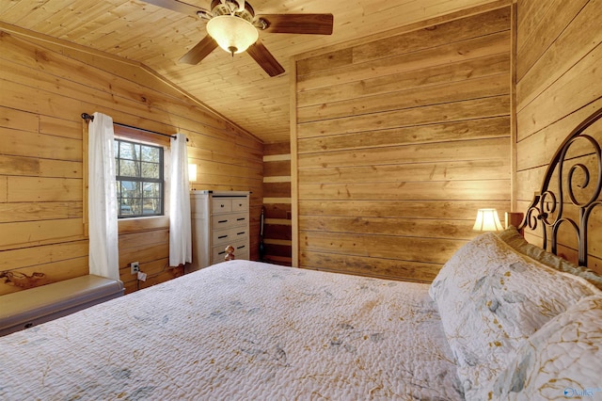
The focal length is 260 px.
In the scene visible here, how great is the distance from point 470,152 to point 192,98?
350 cm

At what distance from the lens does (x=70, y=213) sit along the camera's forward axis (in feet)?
8.09

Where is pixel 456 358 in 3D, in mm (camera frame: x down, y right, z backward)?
(444, 439, -723)

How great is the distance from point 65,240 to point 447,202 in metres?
3.56

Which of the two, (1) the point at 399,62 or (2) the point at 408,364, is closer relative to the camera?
(2) the point at 408,364

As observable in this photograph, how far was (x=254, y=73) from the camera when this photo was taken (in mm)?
3107

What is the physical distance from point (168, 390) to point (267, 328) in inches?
15.0

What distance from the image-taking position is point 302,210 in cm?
290

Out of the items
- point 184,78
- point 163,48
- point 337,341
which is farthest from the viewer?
point 184,78

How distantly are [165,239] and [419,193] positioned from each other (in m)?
3.09

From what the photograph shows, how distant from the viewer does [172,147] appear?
3.35 metres

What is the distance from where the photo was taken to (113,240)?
2607 millimetres

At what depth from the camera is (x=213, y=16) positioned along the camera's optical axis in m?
1.63

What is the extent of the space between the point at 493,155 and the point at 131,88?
3.77 m

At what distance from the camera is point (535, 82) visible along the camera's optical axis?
1.67m

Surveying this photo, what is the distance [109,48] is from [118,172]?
1295 millimetres

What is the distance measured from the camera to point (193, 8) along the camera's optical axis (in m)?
1.59

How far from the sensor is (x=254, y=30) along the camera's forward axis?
1.64 metres

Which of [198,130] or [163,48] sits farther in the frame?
[198,130]

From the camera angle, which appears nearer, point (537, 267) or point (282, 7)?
point (537, 267)

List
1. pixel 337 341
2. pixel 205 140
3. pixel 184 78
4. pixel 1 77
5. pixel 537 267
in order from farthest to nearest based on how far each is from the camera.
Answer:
pixel 205 140 > pixel 184 78 > pixel 1 77 > pixel 337 341 > pixel 537 267

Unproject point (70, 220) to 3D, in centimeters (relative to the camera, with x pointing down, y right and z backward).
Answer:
(19, -222, -246)

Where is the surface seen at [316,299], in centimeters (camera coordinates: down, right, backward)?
(49, 8, -127)
